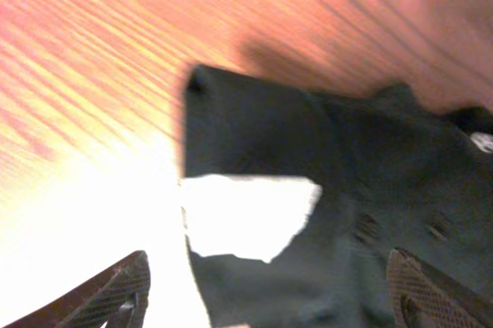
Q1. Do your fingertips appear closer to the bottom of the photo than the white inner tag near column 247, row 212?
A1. Yes.

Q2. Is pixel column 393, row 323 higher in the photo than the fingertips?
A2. No.

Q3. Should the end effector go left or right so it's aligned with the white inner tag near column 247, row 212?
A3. Left.

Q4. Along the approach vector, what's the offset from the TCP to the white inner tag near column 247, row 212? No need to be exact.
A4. Approx. 3 in.

